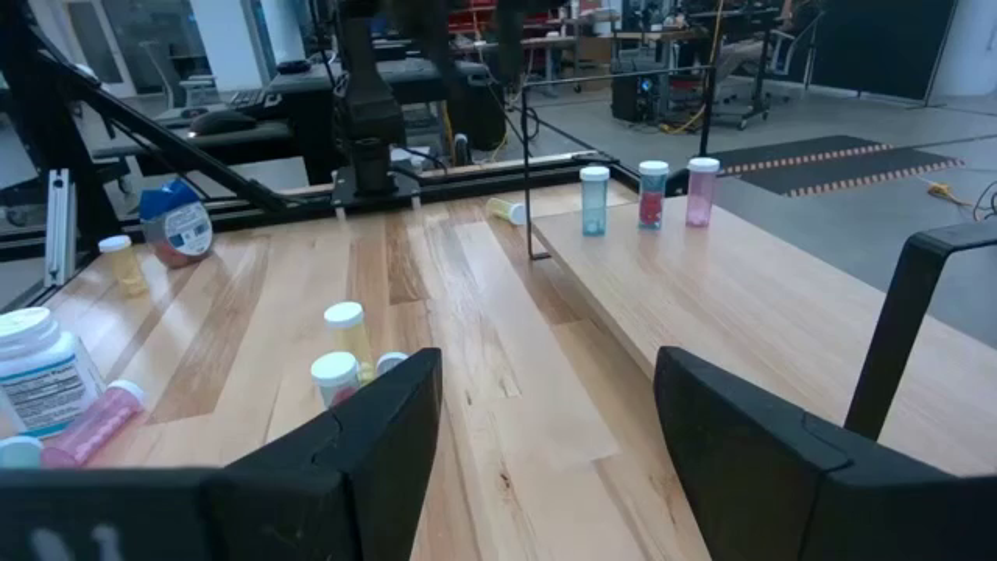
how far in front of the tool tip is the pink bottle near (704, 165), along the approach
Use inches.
14.7
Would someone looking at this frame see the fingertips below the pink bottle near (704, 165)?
yes
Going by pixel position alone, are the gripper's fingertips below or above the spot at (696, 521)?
above
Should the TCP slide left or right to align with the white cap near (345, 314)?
left
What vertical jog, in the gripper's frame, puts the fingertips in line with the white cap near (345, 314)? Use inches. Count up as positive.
-3.5
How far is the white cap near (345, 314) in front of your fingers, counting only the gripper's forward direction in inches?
8.8
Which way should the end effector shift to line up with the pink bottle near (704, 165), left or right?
right
